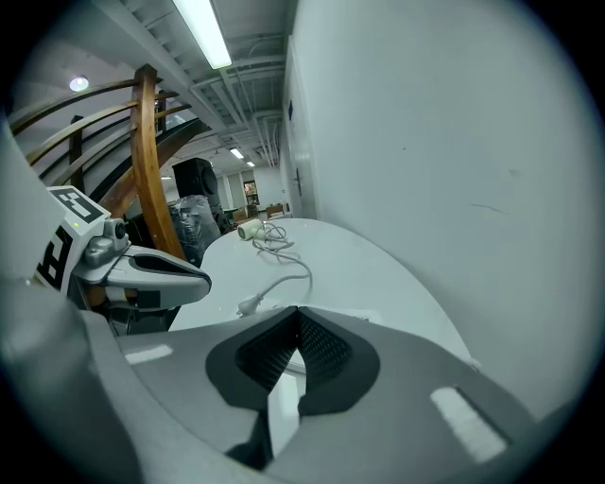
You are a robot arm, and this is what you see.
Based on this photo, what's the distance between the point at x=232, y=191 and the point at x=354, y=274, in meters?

Roughly 4.12 m

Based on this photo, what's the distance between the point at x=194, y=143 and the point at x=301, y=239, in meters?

Roughly 3.58 m

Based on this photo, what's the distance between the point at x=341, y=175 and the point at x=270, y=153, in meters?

Roughly 3.45 m

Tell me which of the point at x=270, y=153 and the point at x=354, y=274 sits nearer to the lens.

The point at x=354, y=274

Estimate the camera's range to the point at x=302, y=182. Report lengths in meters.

Roughly 1.46 m

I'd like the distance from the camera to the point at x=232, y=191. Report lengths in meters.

Roughly 3.63 m

